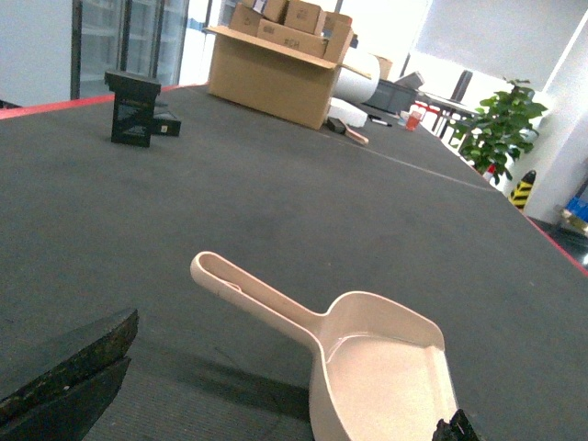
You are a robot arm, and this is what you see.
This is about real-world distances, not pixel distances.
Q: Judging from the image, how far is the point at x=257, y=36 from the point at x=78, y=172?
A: around 103.7 cm
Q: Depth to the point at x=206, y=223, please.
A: around 58.8 cm
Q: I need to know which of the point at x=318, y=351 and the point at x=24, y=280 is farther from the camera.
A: the point at x=24, y=280
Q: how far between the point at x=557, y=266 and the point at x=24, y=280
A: around 108.2 cm
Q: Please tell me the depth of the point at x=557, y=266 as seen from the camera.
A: around 93.4 cm
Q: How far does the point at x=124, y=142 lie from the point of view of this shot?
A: around 76.6 cm
